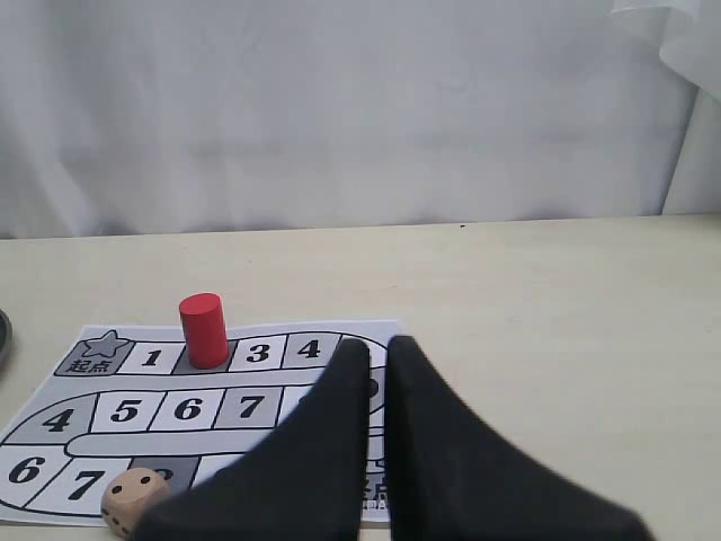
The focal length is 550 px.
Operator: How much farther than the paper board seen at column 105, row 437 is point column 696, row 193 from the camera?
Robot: around 316 millimeters
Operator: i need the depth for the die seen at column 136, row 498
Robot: around 321 millimeters
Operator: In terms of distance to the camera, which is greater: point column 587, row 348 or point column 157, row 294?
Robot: point column 157, row 294
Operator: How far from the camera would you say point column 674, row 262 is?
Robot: around 621 millimeters
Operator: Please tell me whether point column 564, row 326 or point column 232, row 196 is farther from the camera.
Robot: point column 232, row 196
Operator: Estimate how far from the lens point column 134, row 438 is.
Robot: around 403 millimeters
